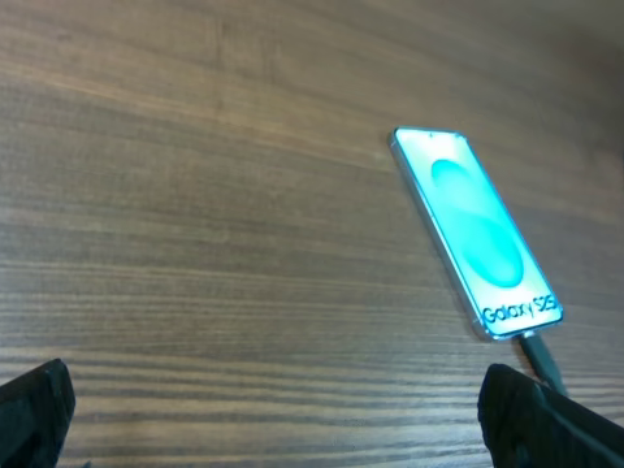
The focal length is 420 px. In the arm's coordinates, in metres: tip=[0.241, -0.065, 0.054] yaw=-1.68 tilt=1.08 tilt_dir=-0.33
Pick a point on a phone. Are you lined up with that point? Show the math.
Phone: pixel (506, 293)
Going straight down, the gripper lands at: (201, 428)
Gap right in the image ~ 0.166 m
Gap up in the image ~ 0.082 m
Image right, in the arm's axes = (cos(yaw), sin(yaw)) = (cos(-1.68), sin(-1.68)) = (-0.109, -0.994)
Image up, in the arm's axes = (-sin(yaw), cos(yaw)) = (0.994, -0.109)
Move = gap right * image right + gap up * image up = 0.166 * (-0.109, -0.994) + 0.082 * (0.994, -0.109) = (0.063, -0.174) m
New position = tip + move = (0.241, -0.065) + (0.063, -0.174) = (0.304, -0.239) m
Length of the move = sqrt(0.063**2 + (-0.174)**2) = 0.185 m
Lined up (within 0.02 m)? 0.185 >= 0.02, so no
